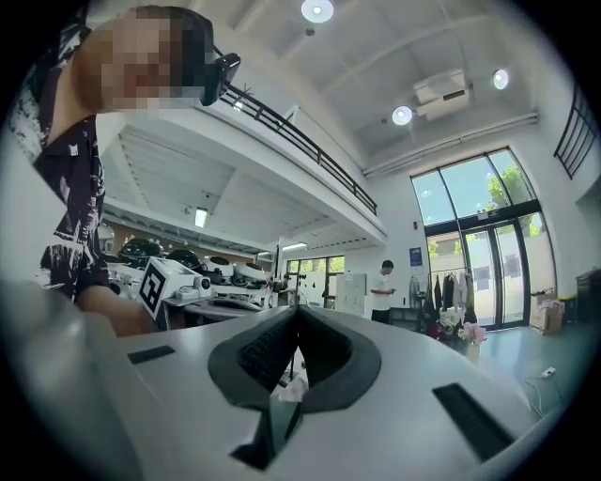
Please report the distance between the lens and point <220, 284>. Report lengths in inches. Close to 40.6 inches.
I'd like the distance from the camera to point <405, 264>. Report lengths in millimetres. 3232 millimetres.
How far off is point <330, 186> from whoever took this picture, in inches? The camera is 81.7 inches from point <330, 186>.
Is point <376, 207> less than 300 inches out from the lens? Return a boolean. true
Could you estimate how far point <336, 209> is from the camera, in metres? 2.188 metres or so.
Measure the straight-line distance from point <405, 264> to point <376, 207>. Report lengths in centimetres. About 198.2 centimetres.
